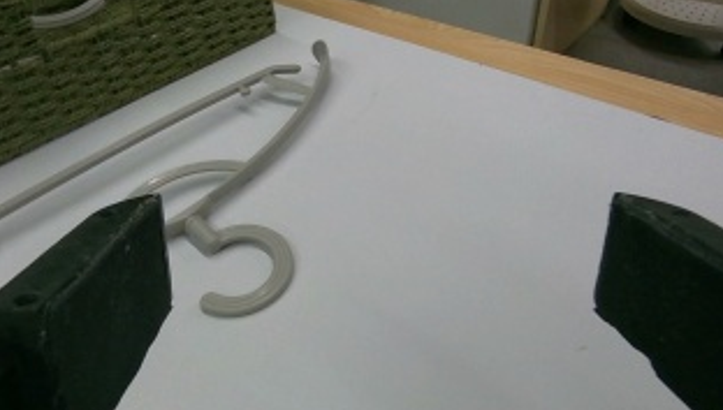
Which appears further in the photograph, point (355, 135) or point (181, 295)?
point (355, 135)

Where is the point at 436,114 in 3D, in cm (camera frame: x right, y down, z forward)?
(6.0, -7.3, 40.8)

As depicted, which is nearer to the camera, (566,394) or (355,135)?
(566,394)

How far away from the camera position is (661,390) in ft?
0.782

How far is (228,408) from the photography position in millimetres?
240

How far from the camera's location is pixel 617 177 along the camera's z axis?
34.5cm

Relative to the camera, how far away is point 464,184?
1.139 feet

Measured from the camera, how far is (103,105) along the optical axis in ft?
1.397

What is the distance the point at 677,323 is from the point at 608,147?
1.053 ft

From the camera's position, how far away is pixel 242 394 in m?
0.244

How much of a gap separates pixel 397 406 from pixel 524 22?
145.2 cm

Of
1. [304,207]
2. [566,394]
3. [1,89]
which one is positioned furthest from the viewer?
[1,89]

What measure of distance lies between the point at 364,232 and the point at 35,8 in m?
0.299

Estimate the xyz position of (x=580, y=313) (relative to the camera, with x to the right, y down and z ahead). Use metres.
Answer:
(0.114, 0.057, 0.270)

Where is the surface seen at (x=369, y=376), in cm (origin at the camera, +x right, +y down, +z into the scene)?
(0.4, 8.3, 24.9)

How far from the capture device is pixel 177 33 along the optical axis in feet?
1.481

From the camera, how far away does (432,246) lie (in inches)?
12.10

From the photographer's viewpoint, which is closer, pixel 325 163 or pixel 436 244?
pixel 436 244

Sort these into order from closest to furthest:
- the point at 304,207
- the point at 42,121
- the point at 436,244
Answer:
1. the point at 436,244
2. the point at 304,207
3. the point at 42,121

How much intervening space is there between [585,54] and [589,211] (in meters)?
1.521

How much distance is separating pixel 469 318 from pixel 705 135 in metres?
0.246

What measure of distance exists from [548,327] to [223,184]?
220 mm

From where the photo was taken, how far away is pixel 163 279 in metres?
0.093
